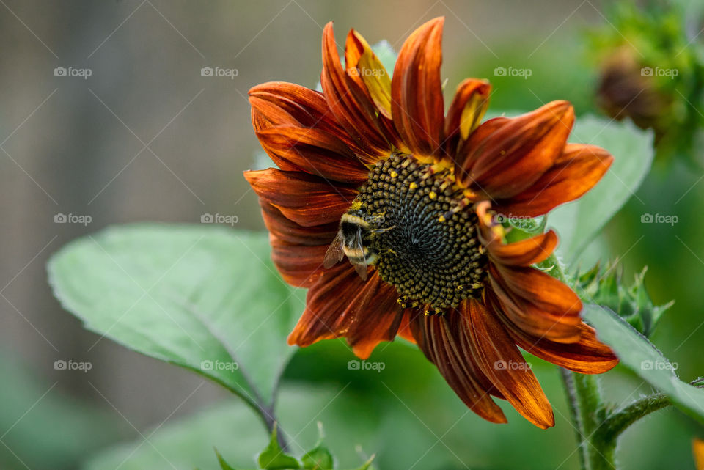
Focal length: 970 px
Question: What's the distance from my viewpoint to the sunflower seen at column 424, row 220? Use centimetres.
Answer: 23.3

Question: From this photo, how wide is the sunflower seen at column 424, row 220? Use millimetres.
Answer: 103

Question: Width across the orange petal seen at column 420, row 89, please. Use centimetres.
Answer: 1.1

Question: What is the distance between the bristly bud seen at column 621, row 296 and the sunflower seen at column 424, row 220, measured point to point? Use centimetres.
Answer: 5.3

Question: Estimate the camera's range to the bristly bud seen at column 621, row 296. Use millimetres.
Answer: 239

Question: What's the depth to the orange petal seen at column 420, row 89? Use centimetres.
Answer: 21.0

